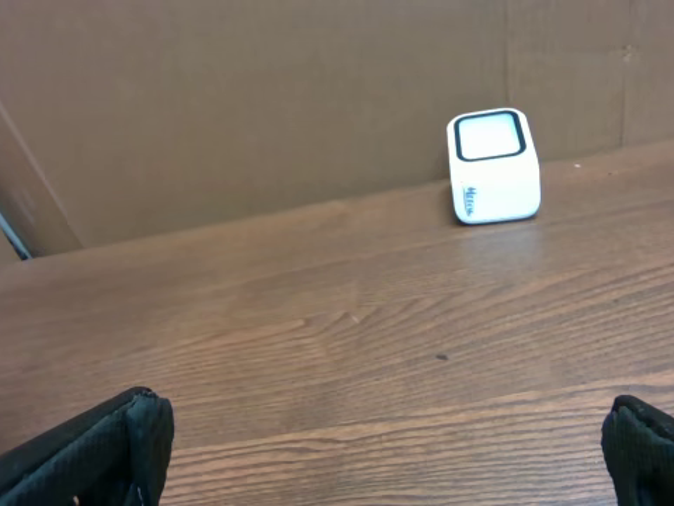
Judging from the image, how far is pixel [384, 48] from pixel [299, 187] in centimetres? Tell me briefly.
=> Close to 22.1 cm.
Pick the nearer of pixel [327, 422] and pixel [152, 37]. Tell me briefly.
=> Pixel [327, 422] is nearer.
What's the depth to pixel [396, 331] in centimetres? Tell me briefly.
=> Somewhere near 37.6 cm.
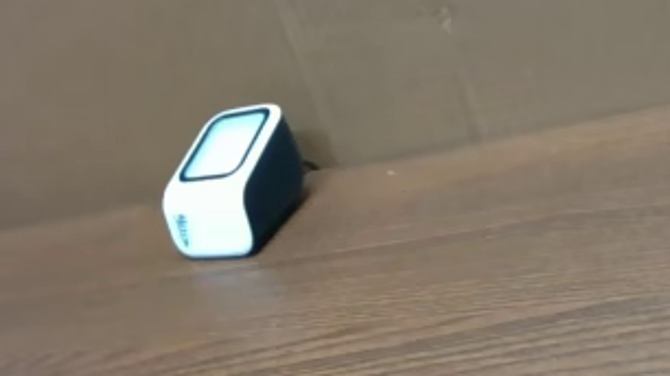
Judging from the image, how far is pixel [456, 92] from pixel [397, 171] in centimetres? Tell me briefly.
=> Close to 8.9 cm.
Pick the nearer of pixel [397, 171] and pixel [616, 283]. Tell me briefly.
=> Pixel [616, 283] is nearer.
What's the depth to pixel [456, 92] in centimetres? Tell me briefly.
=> Somewhere near 63.3 cm.
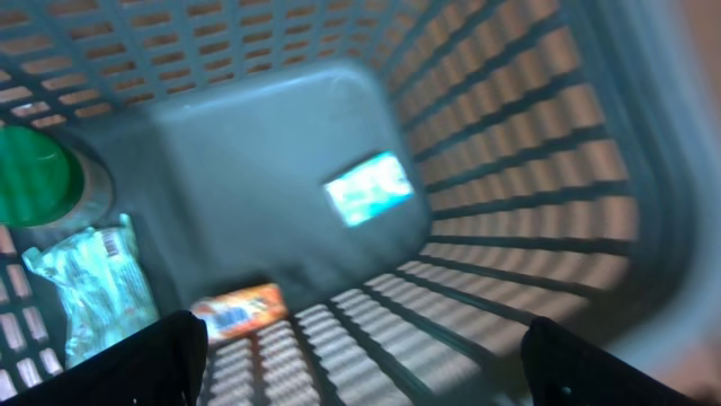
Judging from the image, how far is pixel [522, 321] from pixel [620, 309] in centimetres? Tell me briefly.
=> Close to 5.2 cm.
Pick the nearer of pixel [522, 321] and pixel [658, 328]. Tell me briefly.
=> Pixel [658, 328] is nearer.
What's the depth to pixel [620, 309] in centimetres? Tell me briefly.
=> Somewhere near 20.2 cm.
